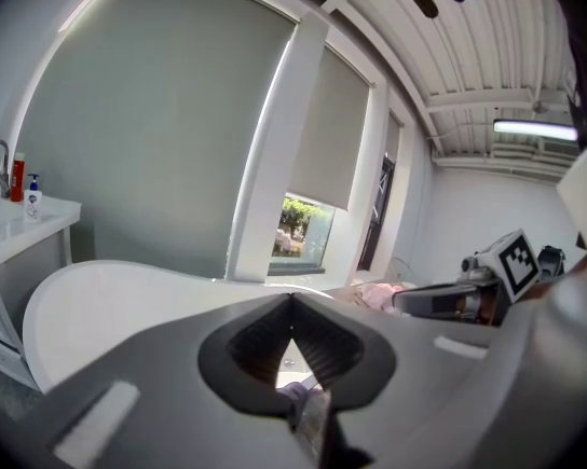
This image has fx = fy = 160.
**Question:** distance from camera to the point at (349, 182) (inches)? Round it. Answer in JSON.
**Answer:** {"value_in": 55}

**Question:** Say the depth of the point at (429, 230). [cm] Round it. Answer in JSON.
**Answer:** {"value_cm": 250}

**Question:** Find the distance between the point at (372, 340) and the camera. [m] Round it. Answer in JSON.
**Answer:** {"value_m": 0.06}

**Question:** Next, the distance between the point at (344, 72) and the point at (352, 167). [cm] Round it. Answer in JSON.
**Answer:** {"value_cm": 93}

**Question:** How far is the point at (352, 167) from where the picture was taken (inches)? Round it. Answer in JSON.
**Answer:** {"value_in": 54}

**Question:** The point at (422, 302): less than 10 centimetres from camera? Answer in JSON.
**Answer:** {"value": false}

